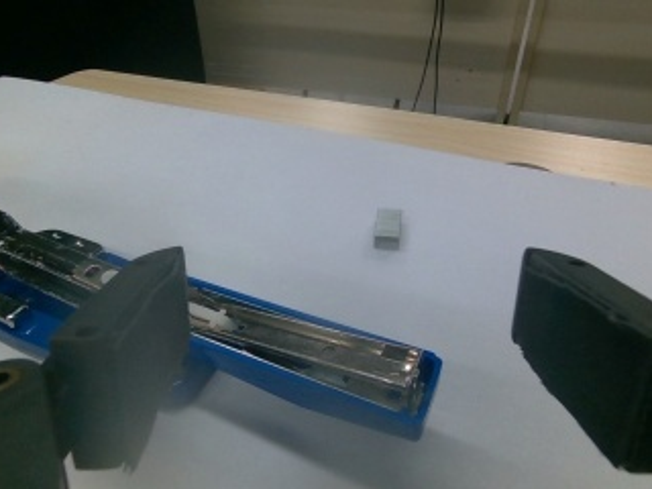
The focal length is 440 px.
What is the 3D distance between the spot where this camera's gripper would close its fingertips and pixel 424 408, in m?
0.046

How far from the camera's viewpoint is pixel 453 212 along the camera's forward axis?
245 millimetres

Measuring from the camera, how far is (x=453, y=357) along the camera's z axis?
17.4 cm

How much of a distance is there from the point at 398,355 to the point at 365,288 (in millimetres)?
79

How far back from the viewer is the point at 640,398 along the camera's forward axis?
0.065 metres

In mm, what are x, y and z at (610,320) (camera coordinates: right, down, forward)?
(44, 12, 70)

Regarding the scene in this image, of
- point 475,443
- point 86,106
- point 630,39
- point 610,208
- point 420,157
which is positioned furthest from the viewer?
point 630,39

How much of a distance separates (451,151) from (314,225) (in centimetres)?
15.3

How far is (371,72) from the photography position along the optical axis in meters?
1.361

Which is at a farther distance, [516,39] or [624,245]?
[516,39]

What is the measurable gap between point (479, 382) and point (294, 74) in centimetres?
144.7

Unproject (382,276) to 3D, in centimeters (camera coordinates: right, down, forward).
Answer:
(2.6, 1.5, 21.1)

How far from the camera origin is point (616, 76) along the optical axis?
3.794 feet

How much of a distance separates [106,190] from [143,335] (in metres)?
0.243

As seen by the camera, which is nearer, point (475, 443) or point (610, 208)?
point (475, 443)

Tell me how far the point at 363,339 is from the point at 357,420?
24 millimetres

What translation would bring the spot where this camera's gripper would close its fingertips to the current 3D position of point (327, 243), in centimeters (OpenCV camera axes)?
(-0.5, -0.7, 11.9)

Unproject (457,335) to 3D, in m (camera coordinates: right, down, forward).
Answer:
(0.053, 0.037, 0.182)

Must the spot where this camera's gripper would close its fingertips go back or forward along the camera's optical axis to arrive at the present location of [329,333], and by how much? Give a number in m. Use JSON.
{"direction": "forward", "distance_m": 0.027}

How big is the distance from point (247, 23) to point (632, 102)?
1.139 m

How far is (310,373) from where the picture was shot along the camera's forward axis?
132mm

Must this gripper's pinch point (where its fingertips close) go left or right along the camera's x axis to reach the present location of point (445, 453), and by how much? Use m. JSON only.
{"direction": "right", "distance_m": 0.034}

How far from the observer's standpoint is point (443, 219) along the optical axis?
24.1cm

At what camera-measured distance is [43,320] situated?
0.604ft

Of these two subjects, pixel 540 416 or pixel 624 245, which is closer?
pixel 540 416

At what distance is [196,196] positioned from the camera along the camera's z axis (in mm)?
272

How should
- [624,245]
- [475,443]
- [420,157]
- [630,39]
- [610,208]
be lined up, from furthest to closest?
1. [630,39]
2. [420,157]
3. [610,208]
4. [624,245]
5. [475,443]
